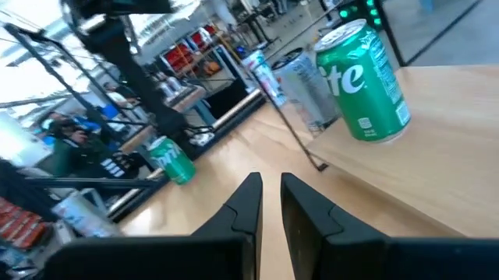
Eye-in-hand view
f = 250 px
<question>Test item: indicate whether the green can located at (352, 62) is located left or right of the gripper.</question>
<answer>right</answer>
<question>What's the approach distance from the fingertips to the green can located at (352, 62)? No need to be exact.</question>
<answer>0.16 m</answer>
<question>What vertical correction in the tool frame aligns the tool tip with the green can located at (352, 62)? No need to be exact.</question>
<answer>0.04 m up</answer>
